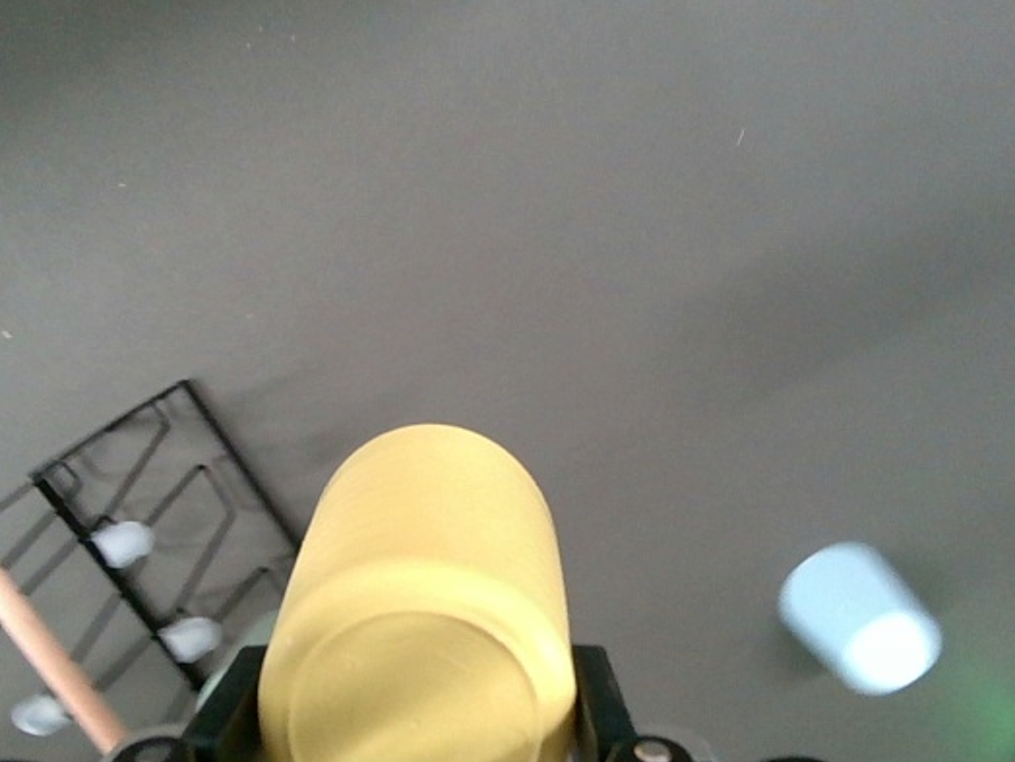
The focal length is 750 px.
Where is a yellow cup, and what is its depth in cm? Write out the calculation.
Position in the image: (419, 685)
Endpoints: (272, 642), (568, 642)
Size in pixels = 568 − 272 = 296 px
True size ≈ 5.1 cm
Distance from the camera = focal length × true size ÷ size in pixels = 750 × 5.1 ÷ 296 = 12.9 cm
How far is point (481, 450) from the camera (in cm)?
19.1
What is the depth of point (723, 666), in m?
0.58
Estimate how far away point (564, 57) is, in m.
0.45
